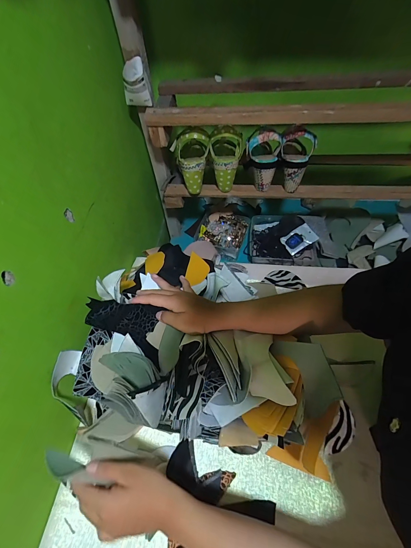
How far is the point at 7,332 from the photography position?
0.321 metres

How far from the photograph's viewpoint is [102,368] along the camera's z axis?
0.428 m

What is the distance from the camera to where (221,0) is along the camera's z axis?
1.971 ft

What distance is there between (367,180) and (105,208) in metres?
0.870

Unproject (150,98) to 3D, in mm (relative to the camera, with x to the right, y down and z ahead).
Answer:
(-120, -382, 566)

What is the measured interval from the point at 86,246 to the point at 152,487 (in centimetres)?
38.5

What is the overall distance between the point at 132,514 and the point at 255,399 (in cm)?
19.6

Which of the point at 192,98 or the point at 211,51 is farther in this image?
the point at 211,51

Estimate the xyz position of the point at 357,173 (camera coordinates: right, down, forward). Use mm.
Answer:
(503, -332, 863)

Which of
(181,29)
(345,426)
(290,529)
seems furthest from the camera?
(181,29)

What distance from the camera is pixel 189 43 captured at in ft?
2.665

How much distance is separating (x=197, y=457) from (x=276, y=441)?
19.3 centimetres

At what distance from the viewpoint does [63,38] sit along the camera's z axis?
1.329 ft

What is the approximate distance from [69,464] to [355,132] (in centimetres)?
99.3

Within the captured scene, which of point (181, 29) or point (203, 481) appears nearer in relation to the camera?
point (203, 481)

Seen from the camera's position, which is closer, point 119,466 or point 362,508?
point 119,466

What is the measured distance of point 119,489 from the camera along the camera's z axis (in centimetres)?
30.9

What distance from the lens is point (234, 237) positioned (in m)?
0.877

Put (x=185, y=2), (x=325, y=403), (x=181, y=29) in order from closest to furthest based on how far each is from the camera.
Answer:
(x=325, y=403)
(x=185, y=2)
(x=181, y=29)

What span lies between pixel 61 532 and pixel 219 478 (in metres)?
0.261

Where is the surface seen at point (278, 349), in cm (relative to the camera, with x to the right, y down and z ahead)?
(11.1, 11.5, 39.9)

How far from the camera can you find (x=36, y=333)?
1.197 feet

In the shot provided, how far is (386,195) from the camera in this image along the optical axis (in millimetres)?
656
